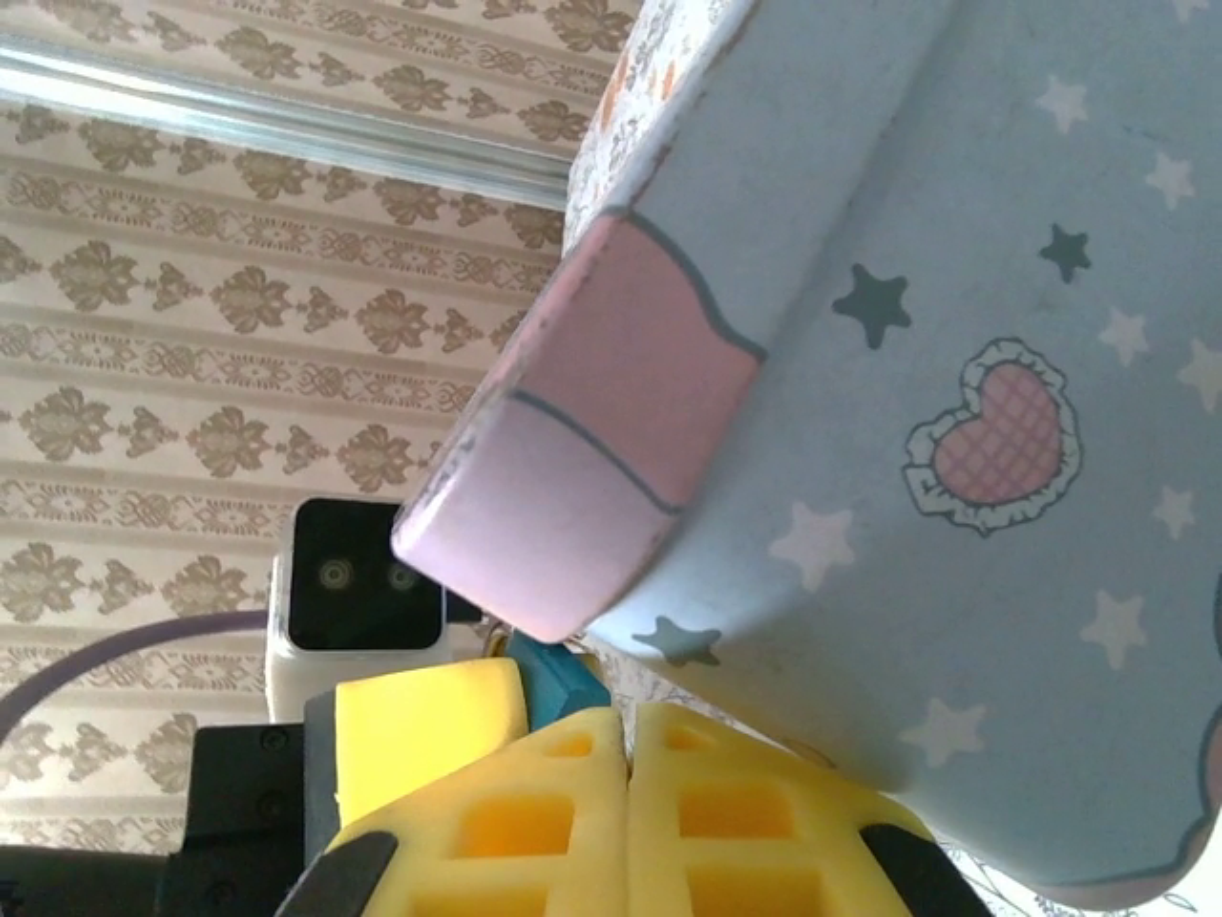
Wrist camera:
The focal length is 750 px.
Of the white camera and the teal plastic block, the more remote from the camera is the white camera.
